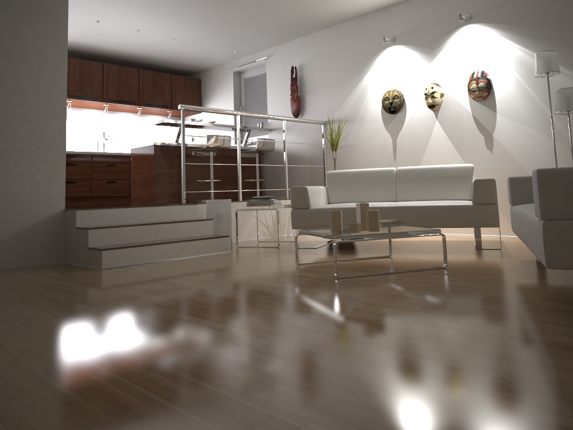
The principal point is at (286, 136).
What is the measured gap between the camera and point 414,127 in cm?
580

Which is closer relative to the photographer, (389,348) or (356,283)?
(389,348)

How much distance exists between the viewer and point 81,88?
7.47 metres

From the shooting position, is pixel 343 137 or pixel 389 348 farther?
pixel 343 137

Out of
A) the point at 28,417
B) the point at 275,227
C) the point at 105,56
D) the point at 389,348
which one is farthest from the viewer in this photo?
the point at 105,56

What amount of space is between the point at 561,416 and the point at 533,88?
435 cm

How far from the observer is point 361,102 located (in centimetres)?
639

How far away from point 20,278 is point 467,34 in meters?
4.81

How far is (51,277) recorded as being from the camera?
11.1ft

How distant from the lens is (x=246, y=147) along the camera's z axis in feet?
24.3

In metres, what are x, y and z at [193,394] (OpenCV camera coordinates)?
(-0.24, 0.68, 1.29)

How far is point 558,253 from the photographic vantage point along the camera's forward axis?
1.89m

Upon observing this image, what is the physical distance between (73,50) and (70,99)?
2.50ft

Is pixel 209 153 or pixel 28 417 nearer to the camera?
pixel 28 417

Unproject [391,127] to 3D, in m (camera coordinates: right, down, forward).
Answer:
(1.29, -0.11, 6.04)

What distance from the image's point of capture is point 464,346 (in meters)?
1.59

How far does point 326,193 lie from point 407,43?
7.24 feet

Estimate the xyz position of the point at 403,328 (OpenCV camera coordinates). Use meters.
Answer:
(0.44, 0.72, 1.83)

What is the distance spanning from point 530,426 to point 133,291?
2.21m

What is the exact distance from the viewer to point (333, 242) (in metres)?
5.01

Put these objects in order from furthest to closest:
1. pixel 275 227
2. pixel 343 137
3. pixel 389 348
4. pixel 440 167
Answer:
pixel 343 137 → pixel 275 227 → pixel 440 167 → pixel 389 348

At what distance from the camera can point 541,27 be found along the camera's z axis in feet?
15.9

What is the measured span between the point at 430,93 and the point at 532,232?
3.52 metres
